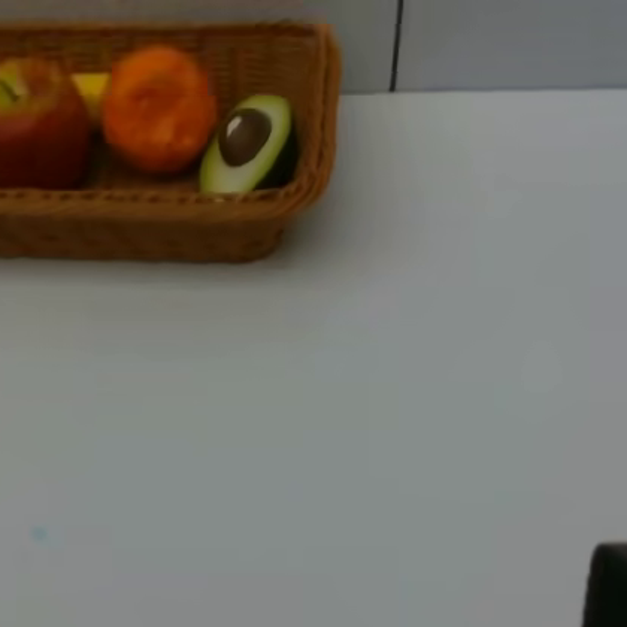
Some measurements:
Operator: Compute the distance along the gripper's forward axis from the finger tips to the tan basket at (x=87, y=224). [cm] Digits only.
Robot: 40.7
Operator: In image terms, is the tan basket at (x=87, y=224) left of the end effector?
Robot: Yes.
